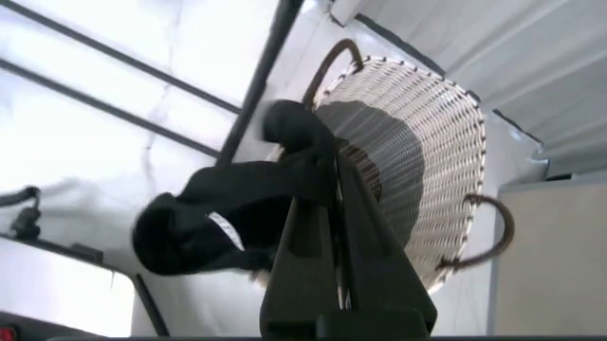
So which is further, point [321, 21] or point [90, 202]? point [321, 21]
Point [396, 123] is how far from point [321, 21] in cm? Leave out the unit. 54.3
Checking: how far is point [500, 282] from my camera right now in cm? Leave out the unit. 101.7
